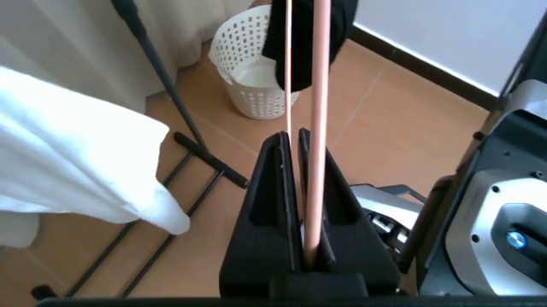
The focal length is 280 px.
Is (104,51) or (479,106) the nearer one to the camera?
(104,51)

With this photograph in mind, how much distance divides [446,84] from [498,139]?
1162mm

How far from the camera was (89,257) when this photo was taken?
1.078m

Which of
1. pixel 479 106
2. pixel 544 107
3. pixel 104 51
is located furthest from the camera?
pixel 479 106

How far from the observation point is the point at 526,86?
332 millimetres

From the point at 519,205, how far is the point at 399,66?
1.297 metres

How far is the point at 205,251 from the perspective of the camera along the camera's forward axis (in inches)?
43.10

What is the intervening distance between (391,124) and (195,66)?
1029 millimetres

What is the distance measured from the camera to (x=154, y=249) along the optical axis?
42.97 inches

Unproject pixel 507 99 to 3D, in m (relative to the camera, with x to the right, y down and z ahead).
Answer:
(0.296, -0.070, 0.344)

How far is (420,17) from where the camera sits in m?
1.183

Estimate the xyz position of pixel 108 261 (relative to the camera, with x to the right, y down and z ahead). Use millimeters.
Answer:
(-637, 419, 1075)

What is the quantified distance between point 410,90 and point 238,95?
86.0cm

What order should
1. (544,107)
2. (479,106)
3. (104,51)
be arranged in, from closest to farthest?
(544,107)
(104,51)
(479,106)

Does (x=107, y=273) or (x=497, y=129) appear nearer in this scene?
(x=497, y=129)

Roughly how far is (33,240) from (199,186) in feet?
2.250

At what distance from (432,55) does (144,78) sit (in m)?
1.309

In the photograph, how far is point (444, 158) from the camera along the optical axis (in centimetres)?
122.3

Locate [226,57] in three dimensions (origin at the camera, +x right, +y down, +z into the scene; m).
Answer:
(-0.198, -0.425, 1.204)

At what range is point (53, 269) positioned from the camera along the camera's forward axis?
1.067 metres

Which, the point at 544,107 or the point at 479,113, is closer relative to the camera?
the point at 544,107

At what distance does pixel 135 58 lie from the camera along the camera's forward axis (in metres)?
1.094

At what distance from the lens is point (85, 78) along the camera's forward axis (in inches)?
37.29
